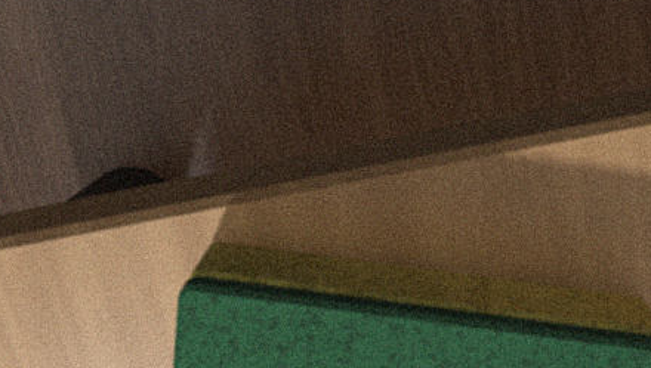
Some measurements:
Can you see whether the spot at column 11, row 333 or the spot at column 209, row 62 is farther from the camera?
The spot at column 209, row 62

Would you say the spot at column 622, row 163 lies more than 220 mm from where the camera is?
No

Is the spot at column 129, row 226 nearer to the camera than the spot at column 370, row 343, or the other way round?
The spot at column 370, row 343

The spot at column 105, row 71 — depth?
~811 mm

